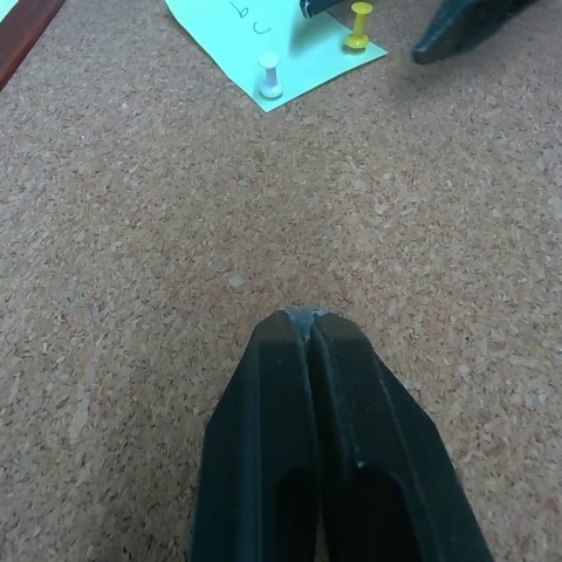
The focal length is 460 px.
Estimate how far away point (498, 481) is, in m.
0.086
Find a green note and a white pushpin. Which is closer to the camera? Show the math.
Green note: at (237, 29), depth ≈ 17.0 cm
White pushpin: at (271, 88), depth ≈ 14.7 cm
Comparison: 14.7 < 17.0
Answer: white pushpin
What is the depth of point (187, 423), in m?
0.095
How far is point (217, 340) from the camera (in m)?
0.104
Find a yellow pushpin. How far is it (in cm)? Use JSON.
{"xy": [357, 41], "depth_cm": 15.5}
